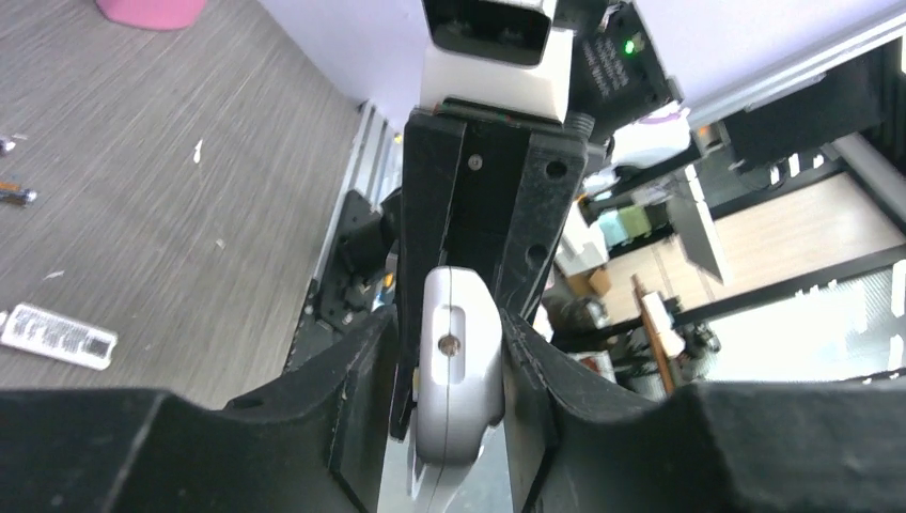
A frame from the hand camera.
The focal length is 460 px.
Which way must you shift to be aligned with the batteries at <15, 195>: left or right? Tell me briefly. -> Left, I think.
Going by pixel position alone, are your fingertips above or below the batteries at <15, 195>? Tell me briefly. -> The fingertips appear below the batteries at <15, 195> in the frame.
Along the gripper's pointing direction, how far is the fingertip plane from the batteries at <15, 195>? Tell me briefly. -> About 127 millimeters along the axis.
